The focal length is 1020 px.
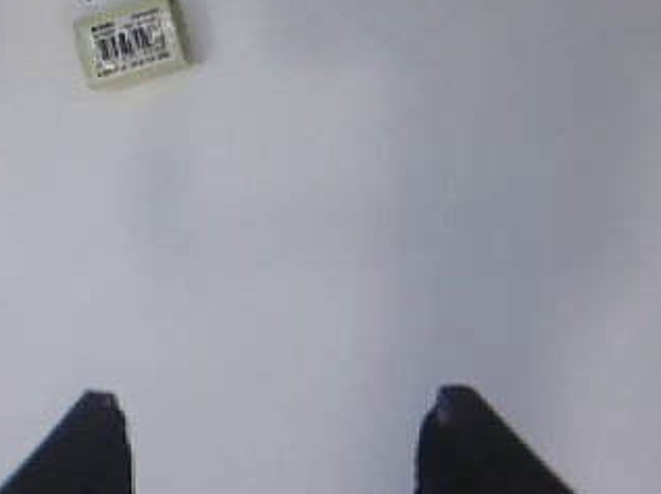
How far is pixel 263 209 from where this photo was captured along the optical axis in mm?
317

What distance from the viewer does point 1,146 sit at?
33.1 cm

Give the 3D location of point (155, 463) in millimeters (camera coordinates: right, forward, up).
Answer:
(-56, 329, -69)

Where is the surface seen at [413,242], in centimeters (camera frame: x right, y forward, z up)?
(2.5, 31.0, 0.1)

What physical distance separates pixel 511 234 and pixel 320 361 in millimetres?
70

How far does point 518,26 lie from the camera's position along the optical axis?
30.0cm

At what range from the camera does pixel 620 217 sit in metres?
0.30

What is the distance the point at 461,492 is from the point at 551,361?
0.700ft

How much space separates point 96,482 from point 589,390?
228mm

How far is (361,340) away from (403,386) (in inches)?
0.73

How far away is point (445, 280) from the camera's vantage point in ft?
1.01

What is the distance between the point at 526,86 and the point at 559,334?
7.3 cm

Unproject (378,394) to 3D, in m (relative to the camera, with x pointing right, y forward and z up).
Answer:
(0.014, 0.314, -0.045)

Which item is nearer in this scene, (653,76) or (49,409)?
(653,76)

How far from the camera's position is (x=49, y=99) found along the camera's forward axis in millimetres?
327

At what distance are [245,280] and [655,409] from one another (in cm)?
12.6

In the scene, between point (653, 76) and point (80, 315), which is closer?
point (653, 76)

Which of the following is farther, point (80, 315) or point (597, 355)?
point (80, 315)

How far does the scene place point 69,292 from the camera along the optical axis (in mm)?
330

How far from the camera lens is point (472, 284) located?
0.31 m

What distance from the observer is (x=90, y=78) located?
1.023 feet
